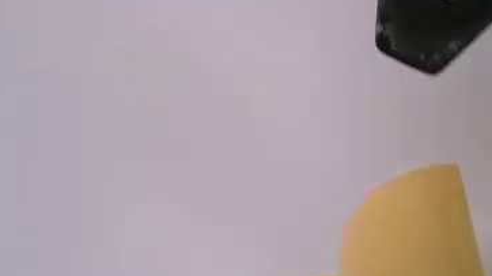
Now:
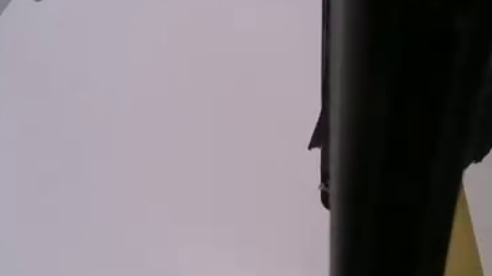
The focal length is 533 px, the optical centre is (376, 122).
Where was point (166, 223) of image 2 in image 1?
[161, 157]
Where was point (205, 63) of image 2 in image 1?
[203, 6]
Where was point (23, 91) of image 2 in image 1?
[13, 28]
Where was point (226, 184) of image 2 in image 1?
[221, 121]
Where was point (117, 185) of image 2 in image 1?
[111, 120]
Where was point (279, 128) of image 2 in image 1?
[275, 70]
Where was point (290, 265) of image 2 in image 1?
[282, 197]
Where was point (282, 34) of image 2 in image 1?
out of view
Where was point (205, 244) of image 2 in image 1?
[200, 176]
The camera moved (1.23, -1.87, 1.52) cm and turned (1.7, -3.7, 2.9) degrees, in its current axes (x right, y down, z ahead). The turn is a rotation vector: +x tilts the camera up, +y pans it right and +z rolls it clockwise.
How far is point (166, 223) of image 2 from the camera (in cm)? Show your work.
In image 1: (161, 157)
Lens distortion: small
Without the rotation = (161, 157) rotated by (-1.7, 3.7, -2.9) degrees = (202, 182)
Parallax in y = 182 - 223 = -41 px
Pixels from centre = 182 - 122 = 60 px
Depth = (focal length * move down - pixels from centre * move ahead) / parallax = (533 * (-1.87) - 60 * 1.52) / (-41) = (-996.71 - 91.2) / (-41) = -1087.91 / (-41) = 26.5 cm
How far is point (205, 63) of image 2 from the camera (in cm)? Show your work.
In image 1: (203, 6)
Lens distortion: small
Without the rotation = (203, 6) rotated by (-1.7, 3.7, -2.9) degrees = (236, 32)
Parallax in x = 236 - 205 = 31 px
Pixels from centre = 236 - 376 = -140 px
Depth = (focal length * move right - pixels from centre * move ahead) / parallax = (533 * 1.23 - (-140) * 1.52) / 31 = (655.59 - (-212.8)) / 31 = 868.39 / 31 = 28.0 cm
